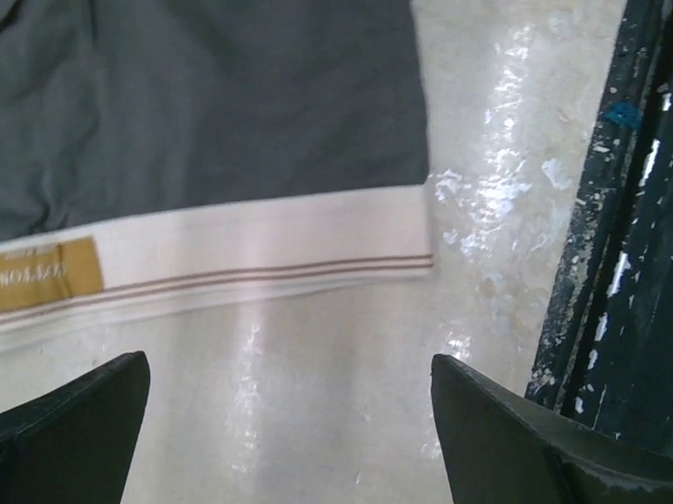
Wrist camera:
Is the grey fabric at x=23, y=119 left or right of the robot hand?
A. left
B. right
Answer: A
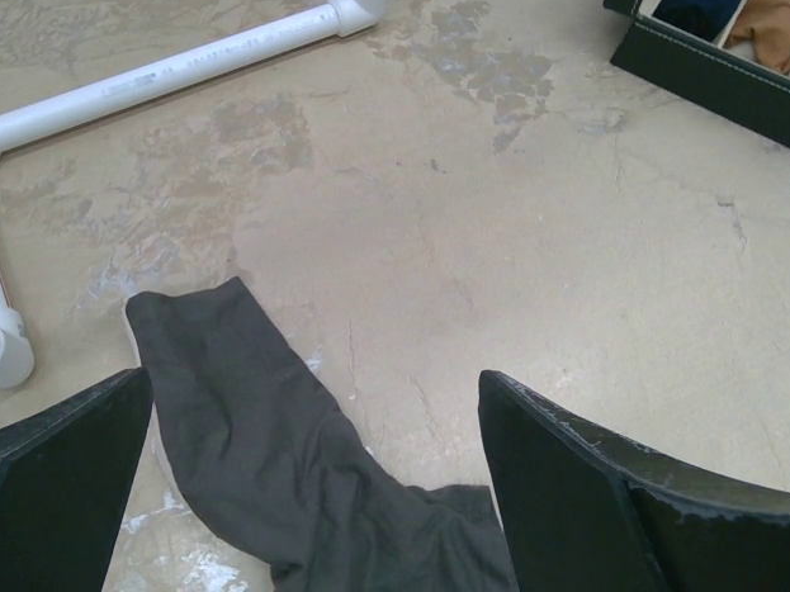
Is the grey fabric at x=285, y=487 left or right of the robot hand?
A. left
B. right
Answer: A
